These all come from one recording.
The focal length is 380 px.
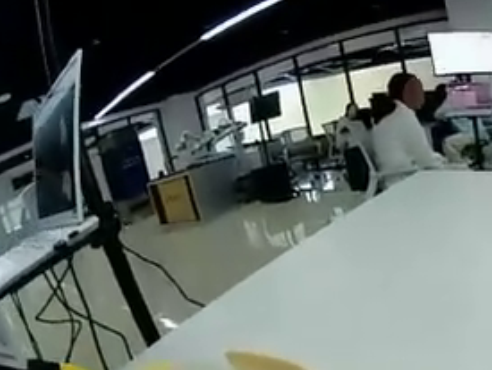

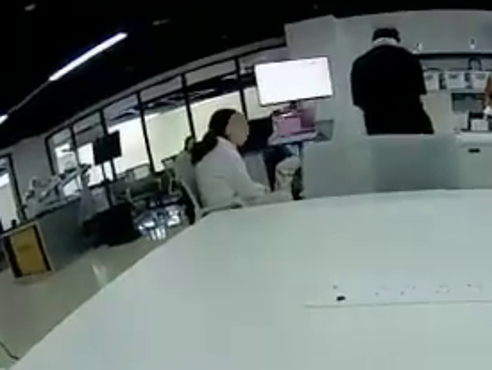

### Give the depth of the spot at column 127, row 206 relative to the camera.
Roughly 454 centimetres

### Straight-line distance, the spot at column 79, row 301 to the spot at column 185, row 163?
Roughly 145 centimetres

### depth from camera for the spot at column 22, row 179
Roughly 527 centimetres

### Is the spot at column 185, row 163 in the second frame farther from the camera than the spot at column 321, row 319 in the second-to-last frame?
Yes

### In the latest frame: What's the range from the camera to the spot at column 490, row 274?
Roughly 40 centimetres

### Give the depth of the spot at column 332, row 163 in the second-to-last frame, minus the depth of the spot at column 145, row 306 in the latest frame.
426 centimetres

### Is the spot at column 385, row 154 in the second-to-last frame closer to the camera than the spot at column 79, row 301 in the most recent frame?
Yes

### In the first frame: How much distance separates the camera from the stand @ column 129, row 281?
Roughly 66 centimetres

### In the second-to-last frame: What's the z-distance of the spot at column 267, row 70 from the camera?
Roughly 577 centimetres

